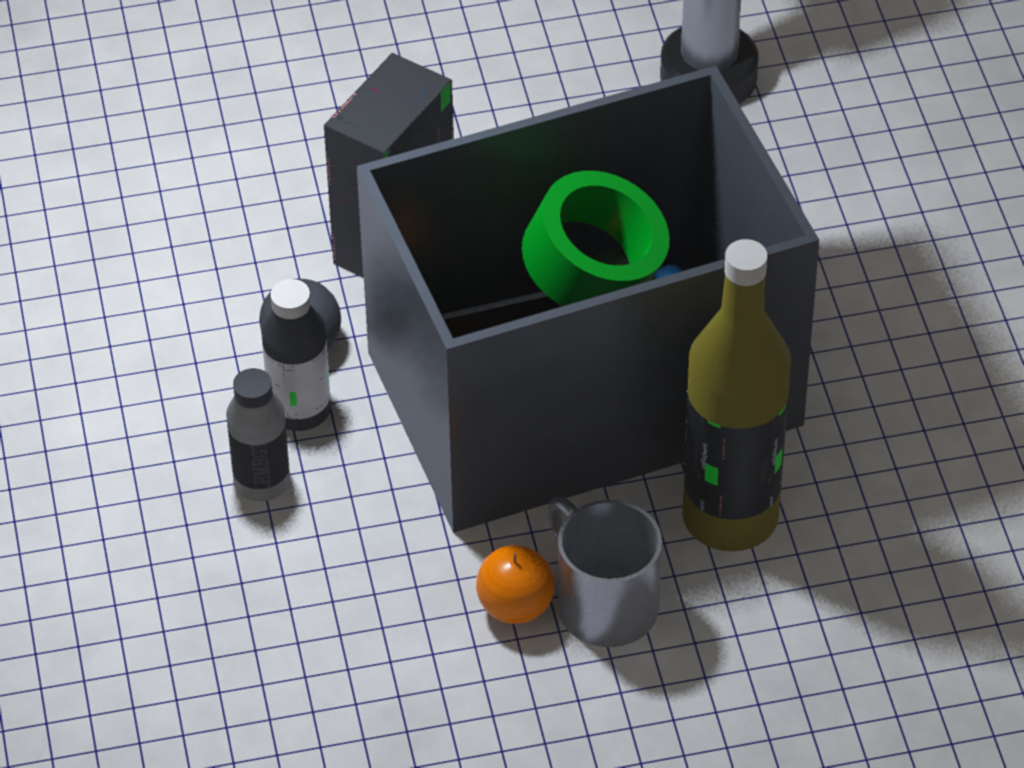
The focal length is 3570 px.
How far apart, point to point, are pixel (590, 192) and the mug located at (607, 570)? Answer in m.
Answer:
0.29
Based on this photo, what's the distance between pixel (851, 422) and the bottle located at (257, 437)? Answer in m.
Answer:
0.48
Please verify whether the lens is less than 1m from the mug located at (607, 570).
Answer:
No
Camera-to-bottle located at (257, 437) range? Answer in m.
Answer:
2.76
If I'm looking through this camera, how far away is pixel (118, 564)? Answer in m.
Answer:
2.78
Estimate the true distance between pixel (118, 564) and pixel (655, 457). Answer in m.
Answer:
0.43
